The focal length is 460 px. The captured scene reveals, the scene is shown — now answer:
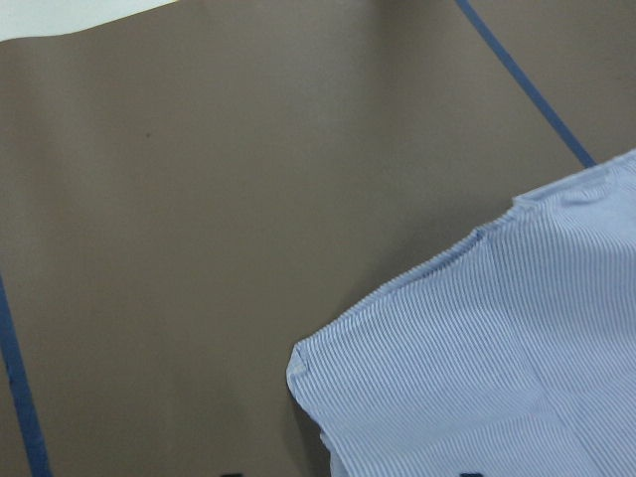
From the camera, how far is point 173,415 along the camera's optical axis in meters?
0.258

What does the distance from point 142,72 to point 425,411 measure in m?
0.308

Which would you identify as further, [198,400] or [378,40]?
[378,40]

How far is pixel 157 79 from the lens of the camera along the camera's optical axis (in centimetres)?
34.6

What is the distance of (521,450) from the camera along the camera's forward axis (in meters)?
0.254

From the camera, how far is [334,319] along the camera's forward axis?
28.2 cm

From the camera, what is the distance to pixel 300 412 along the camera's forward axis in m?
0.262

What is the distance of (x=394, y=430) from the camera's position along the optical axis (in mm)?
257

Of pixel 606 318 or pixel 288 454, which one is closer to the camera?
pixel 288 454

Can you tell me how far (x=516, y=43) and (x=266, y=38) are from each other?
7.87 inches

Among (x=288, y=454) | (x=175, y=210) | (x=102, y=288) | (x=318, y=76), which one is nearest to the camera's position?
(x=288, y=454)

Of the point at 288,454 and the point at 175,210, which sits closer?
the point at 288,454

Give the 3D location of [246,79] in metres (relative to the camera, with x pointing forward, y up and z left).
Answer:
(0.349, 0.122, 0.054)

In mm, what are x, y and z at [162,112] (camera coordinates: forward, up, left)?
(335, 93, 113)

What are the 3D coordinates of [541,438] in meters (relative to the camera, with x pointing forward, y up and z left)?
(0.258, -0.110, -0.124)

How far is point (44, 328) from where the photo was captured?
274 mm

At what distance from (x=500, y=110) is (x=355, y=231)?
14.9 cm

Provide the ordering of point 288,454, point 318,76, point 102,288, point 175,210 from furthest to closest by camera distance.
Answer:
point 318,76 > point 175,210 > point 102,288 > point 288,454

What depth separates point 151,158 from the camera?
0.321 meters

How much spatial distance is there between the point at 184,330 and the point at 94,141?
15.3 cm

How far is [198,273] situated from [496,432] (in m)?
0.197

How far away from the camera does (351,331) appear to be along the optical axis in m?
0.280

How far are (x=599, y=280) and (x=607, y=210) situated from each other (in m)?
0.054
